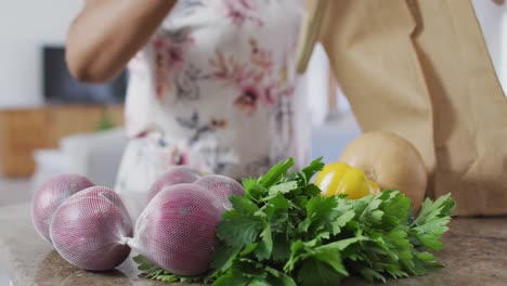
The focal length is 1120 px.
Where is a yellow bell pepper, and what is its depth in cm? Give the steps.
Position in the image: (345, 181)
Edges: (317, 176), (379, 189)
Size in the image = √((379 - 317)² + (189 - 176)²) = 63 px
Physical size ≈ 7.0 cm
Distance from the camera = focal length × physical size / size in the image = 1120 × 7.0 / 63 = 124.4 cm
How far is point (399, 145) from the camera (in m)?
1.342
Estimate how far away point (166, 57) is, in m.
1.777
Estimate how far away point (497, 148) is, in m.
1.434
